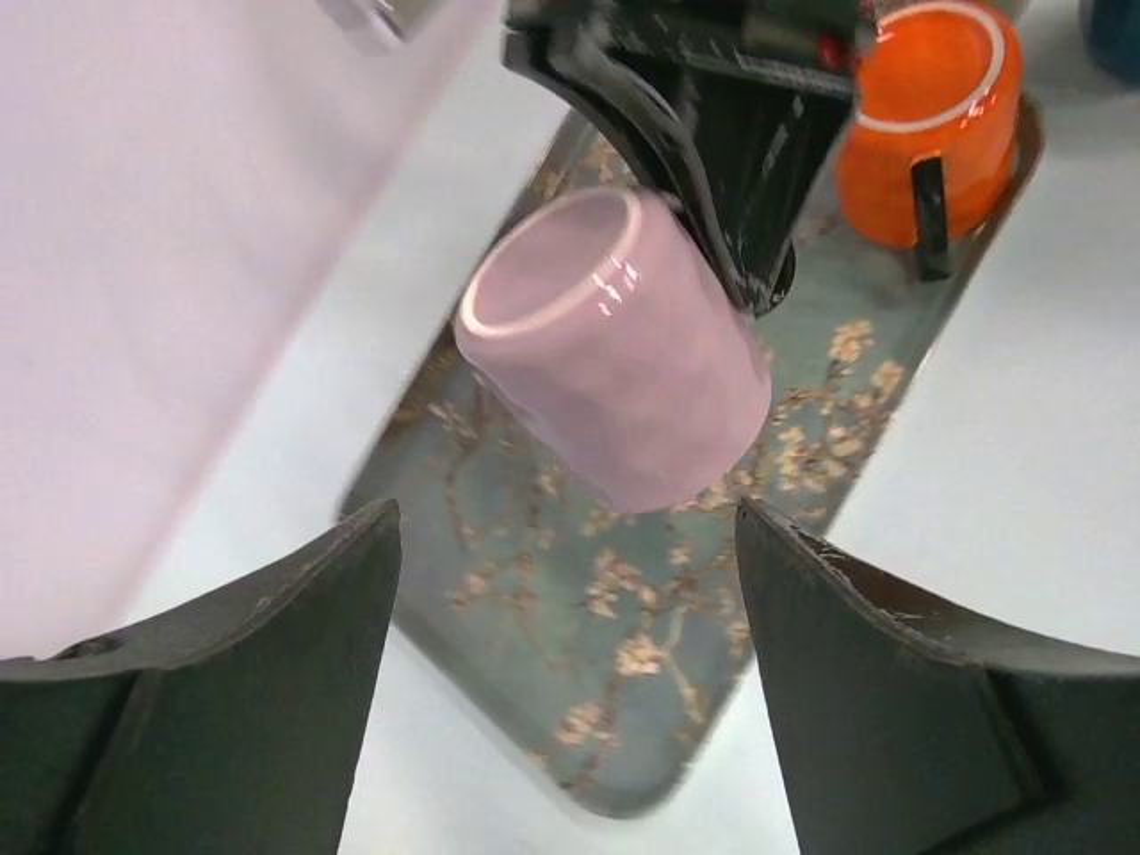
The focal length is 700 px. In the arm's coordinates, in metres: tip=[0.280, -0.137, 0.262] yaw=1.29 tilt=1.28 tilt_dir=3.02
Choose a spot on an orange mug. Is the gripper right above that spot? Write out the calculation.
Orange mug: pixel (928, 152)
Going straight down, the gripper lands at: (807, 613)
Error right in the image ≈ 0.093 m
Error up in the image ≈ 0.188 m
Image right, in the arm's axes = (cos(yaw), sin(yaw)) = (cos(1.29), sin(1.29)) = (0.277, 0.961)
Image up, in the arm's axes = (-sin(yaw), cos(yaw)) = (-0.961, 0.277)
Move = error right × image right + error up × image up = 0.093 × (0.277, 0.961) + 0.188 × (-0.961, 0.277) = (-0.155, 0.141) m
New position = tip + move = (0.280, -0.137) + (-0.155, 0.141) = (0.125, 0.004) m
Distance to move = √((-0.155)² + 0.141²) = 0.210 m
Lined up (within 0.02 m)? 0.210 ≥ 0.02, so no
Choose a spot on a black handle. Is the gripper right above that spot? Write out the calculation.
Black handle: pixel (932, 250)
Going straight down, the gripper lands at: (807, 613)
Error right in the image ≈ 0.088 m
Error up in the image ≈ 0.160 m
Image right, in the arm's axes = (cos(yaw), sin(yaw)) = (cos(1.29), sin(1.29)) = (0.277, 0.961)
Image up, in the arm's axes = (-sin(yaw), cos(yaw)) = (-0.961, 0.277)
Move = error right × image right + error up × image up = 0.088 × (0.277, 0.961) + 0.160 × (-0.961, 0.277) = (-0.129, 0.129) m
New position = tip + move = (0.280, -0.137) + (-0.129, 0.129) = (0.151, -0.008) m
Distance to move = √((-0.129)² + 0.129²) = 0.182 m
Lined up (within 0.02 m)? 0.182 ≥ 0.02, so no
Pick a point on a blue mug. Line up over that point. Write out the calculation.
Blue mug: pixel (1107, 34)
Going straight down, the gripper lands at: (807, 613)
Error right in the image ≈ 0.181 m
Error up in the image ≈ 0.259 m
Image right, in the arm's axes = (cos(yaw), sin(yaw)) = (cos(1.29), sin(1.29)) = (0.277, 0.961)
Image up, in the arm's axes = (-sin(yaw), cos(yaw)) = (-0.961, 0.277)
Move = error right × image right + error up × image up = 0.181 × (0.277, 0.961) + 0.259 × (-0.961, 0.277) = (-0.199, 0.246) m
New position = tip + move = (0.280, -0.137) + (-0.199, 0.246) = (0.081, 0.109) m
Distance to move = √((-0.199)² + 0.246²) = 0.316 m
Lined up before moving (within 0.02 m)? 0.316 ≥ 0.02, so no
